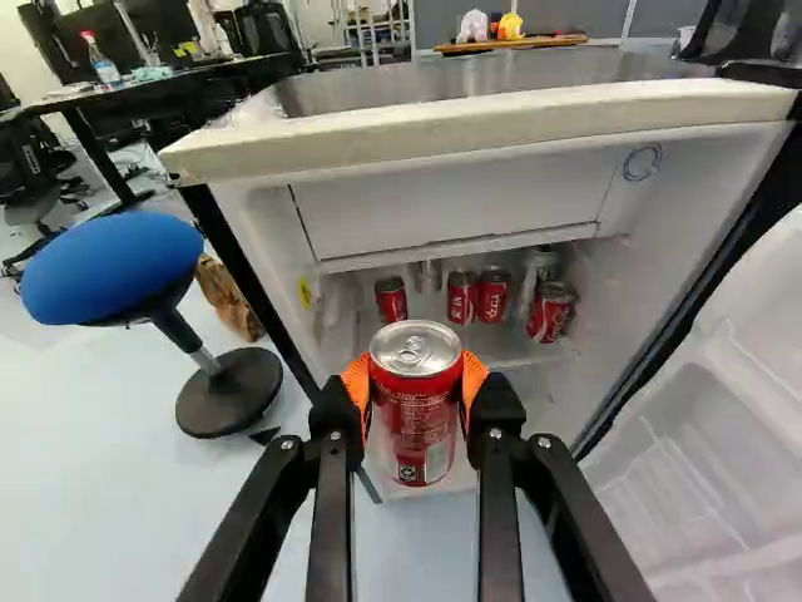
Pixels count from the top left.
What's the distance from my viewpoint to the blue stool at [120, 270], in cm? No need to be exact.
Close to 52 centimeters.
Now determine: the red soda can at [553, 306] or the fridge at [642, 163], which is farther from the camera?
The more distant is the red soda can.
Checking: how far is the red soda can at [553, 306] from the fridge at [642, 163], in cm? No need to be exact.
Close to 23 centimeters.
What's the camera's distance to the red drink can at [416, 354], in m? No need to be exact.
It's about 0.17 meters away.
